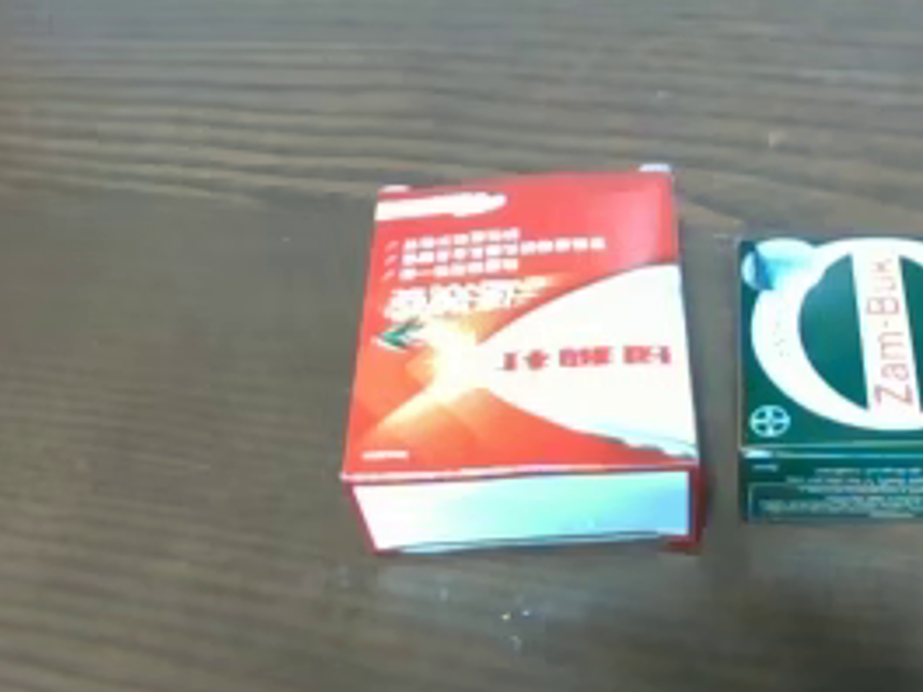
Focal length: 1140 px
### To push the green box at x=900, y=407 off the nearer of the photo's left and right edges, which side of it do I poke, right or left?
left

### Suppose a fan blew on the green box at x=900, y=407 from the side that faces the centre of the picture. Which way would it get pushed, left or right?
right

